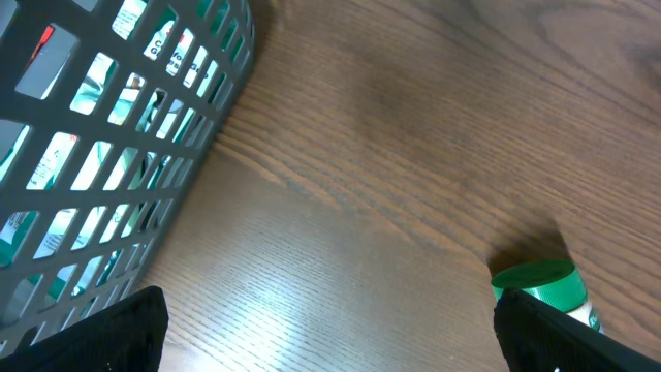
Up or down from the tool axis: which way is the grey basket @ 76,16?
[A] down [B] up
B
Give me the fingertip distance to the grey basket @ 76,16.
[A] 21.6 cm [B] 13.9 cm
B
